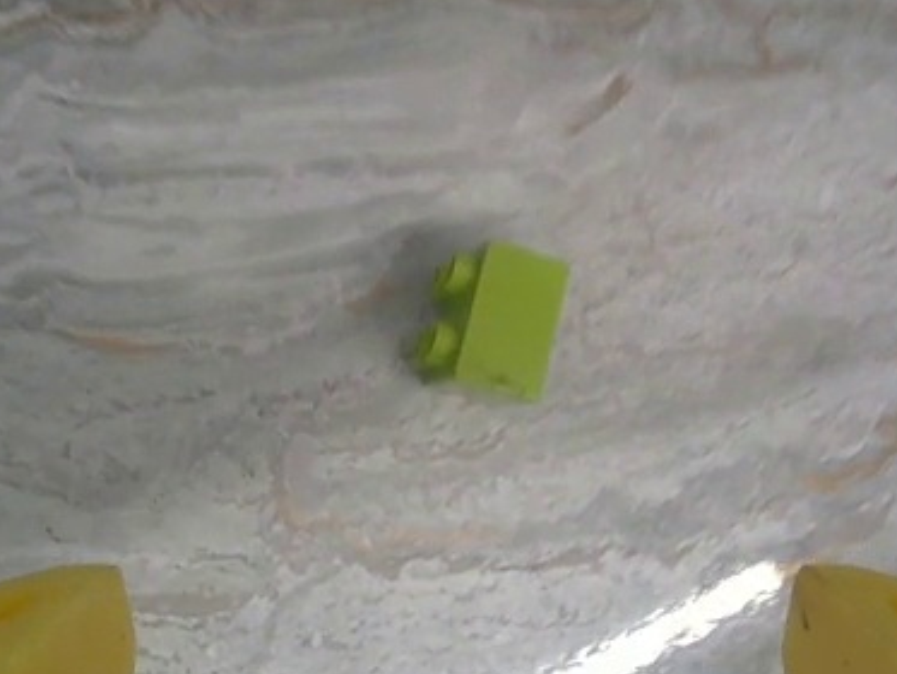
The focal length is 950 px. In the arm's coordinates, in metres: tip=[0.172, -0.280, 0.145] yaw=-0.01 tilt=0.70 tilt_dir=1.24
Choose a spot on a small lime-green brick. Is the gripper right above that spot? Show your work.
Small lime-green brick: at (499, 297)
Going straight down, the gripper lands at: (317, 532)
Gap right in the image ≈ 0.033 m
Gap up in the image ≈ 0.050 m
Image right, in the arm's axes = (cos(yaw), sin(yaw)) = (cos(-0.01), sin(-0.01)) = (1.000, -0.010)
Image up, in the arm's axes = (-sin(yaw), cos(yaw)) = (0.010, 1.000)
Move = gap right * image right + gap up * image up = 0.033 * (1.000, -0.010) + 0.050 * (0.010, 1.000) = (0.034, 0.050) m
Target = tip + move = (0.172, -0.280) + (0.034, 0.050) = (0.206, -0.230) m
Distance to move = sqrt(0.034^2 + 0.050^2) = 0.060 m
Lined up (within 0.02 m)? 0.060 >= 0.02, so no
